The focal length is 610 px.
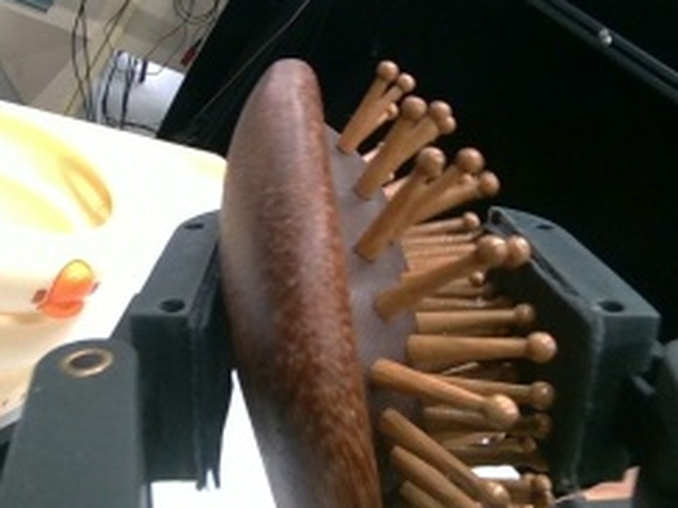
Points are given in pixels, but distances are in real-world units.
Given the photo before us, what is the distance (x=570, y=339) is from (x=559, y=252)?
0.016 metres

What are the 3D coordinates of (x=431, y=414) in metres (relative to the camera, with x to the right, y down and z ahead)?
(0.013, 0.022, 0.086)

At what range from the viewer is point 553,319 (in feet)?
0.284

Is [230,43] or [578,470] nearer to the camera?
[578,470]

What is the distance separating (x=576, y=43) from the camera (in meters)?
1.181

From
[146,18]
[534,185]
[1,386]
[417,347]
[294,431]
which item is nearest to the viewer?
[294,431]

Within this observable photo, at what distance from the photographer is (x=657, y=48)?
3.604 ft

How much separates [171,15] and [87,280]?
5.163ft

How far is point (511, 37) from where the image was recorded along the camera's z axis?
4.177 ft

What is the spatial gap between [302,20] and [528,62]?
0.515m

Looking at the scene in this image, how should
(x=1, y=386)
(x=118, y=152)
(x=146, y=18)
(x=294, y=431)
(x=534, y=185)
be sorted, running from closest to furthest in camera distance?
1. (x=294, y=431)
2. (x=1, y=386)
3. (x=118, y=152)
4. (x=534, y=185)
5. (x=146, y=18)

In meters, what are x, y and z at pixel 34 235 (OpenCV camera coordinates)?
(-0.100, -0.006, 0.193)

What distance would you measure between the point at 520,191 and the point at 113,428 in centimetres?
127.3

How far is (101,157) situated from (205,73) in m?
1.010

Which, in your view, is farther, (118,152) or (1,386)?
(118,152)

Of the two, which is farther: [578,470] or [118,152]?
[118,152]

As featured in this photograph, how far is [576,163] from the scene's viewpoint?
3.899ft

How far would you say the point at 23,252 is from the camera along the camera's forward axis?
189 millimetres

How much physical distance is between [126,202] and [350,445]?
41.1 centimetres

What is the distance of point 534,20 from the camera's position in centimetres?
124.0

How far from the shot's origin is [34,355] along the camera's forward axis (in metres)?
0.224

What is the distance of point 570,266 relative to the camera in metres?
0.090

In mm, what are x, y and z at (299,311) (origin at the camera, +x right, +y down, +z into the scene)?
(-5, 7, 71)
